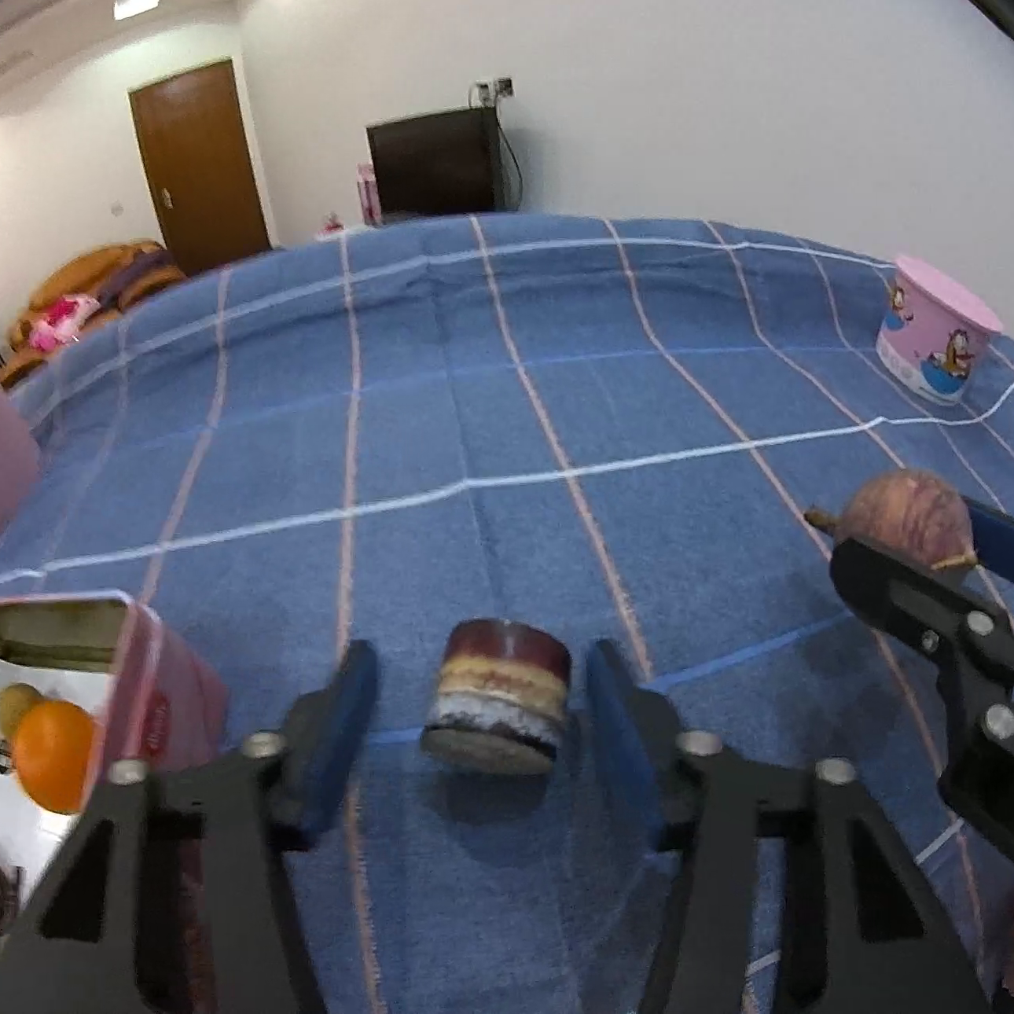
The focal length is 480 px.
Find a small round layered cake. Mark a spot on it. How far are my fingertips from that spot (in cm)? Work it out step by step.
Where the fingertips would meet: at (480, 654), depth ≈ 13.1 cm
Small round layered cake: at (496, 718), depth ≈ 9.7 cm
Forward = object depth − fingertip depth = 9.7 − 13.1 = -3.4 cm
Right of the fingertips ≈ 0.4 cm
Down from the fingertips ≈ 0.5 cm
Distance = √(forward² + right² + down²) = √((-3.4)² + 0.4² + 0.5²) = 3.5 cm
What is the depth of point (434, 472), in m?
0.197
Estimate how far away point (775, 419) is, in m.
0.208
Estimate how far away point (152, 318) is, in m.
0.265
